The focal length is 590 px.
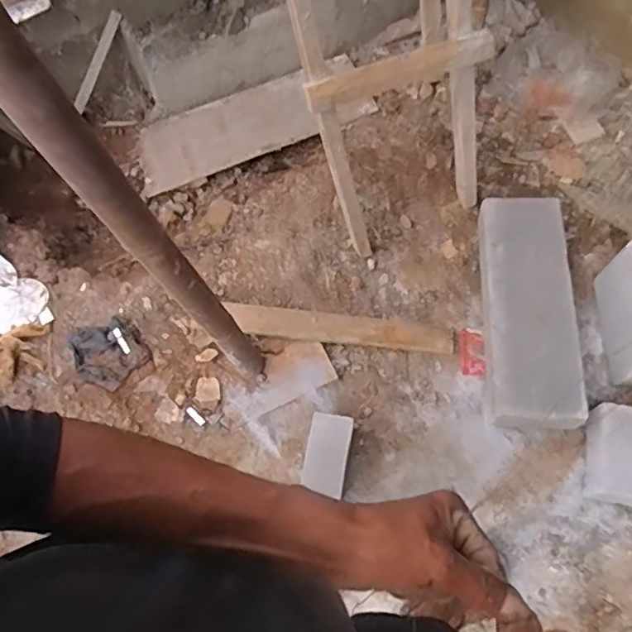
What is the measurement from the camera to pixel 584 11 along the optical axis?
2041mm

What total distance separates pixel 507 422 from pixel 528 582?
35.4cm

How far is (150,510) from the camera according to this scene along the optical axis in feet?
1.236

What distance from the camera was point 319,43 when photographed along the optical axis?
211.7 centimetres

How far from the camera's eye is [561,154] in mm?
1852

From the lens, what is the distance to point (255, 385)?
4.880 ft

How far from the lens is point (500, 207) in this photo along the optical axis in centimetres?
156.9

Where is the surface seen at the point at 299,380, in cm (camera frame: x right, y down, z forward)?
(-4.1, 16.4, 148.0)

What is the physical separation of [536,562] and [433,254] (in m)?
0.818

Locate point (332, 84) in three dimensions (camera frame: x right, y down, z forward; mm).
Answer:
(34, -492, 1248)

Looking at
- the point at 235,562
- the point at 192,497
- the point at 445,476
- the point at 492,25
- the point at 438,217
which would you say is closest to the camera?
the point at 192,497

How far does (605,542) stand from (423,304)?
0.707 m

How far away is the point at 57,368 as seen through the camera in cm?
157.6

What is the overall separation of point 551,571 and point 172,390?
0.986 meters

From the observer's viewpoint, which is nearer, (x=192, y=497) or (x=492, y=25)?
(x=192, y=497)

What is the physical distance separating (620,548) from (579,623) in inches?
7.99

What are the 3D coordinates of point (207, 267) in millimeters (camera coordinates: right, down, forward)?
(-308, -137, 1659)

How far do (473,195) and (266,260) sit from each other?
63.2 cm

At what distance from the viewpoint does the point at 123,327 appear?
1575 mm

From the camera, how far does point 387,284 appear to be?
1.618 meters

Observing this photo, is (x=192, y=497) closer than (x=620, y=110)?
Yes

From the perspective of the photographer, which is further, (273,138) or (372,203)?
(273,138)

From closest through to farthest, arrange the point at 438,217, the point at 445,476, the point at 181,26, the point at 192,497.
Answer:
the point at 192,497, the point at 445,476, the point at 438,217, the point at 181,26
